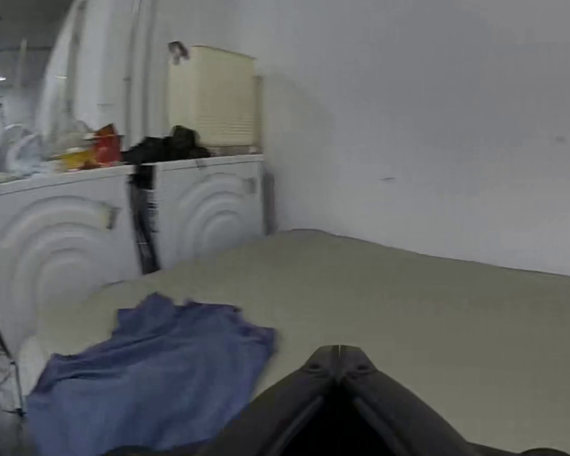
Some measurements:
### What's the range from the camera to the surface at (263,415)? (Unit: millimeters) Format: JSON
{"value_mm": 70}

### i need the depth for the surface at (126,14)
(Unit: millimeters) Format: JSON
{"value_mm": 1434}

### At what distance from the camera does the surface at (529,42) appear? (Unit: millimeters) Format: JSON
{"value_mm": 656}

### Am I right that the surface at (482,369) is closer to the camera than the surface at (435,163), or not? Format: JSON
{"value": true}

